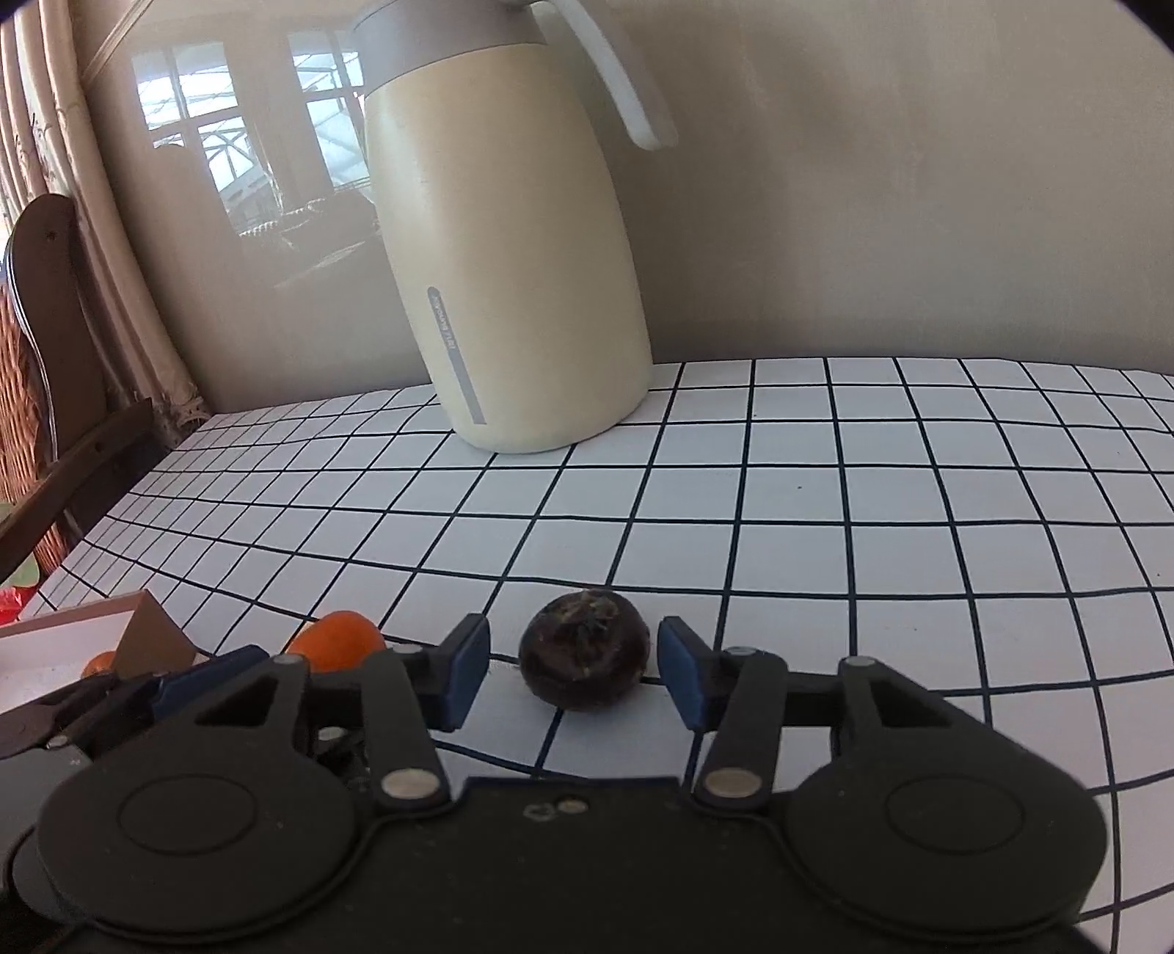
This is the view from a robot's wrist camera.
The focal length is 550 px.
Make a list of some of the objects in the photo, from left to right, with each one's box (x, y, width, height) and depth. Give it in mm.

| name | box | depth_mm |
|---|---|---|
| orange fruit | [286, 611, 99, 61] | 179 |
| cream thermos jug | [354, 0, 322, 453] | 239 |

